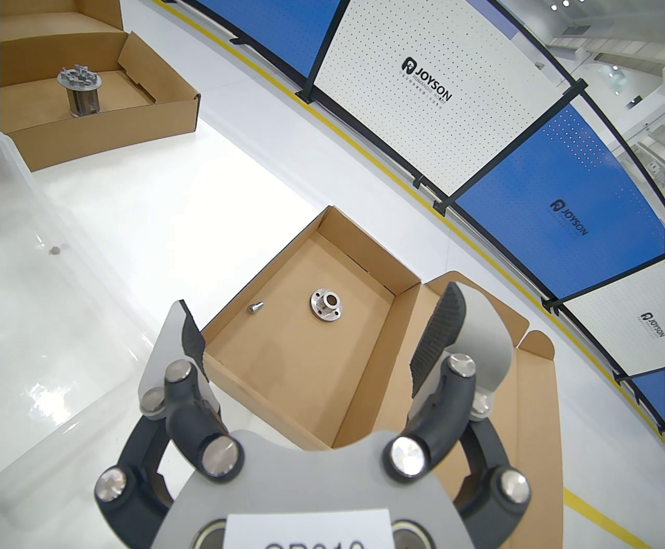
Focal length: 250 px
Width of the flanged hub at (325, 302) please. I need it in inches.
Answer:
1.8
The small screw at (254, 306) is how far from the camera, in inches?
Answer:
13.1
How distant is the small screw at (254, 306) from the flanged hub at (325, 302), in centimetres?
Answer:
10.3
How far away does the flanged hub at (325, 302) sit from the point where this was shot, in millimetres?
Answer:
376
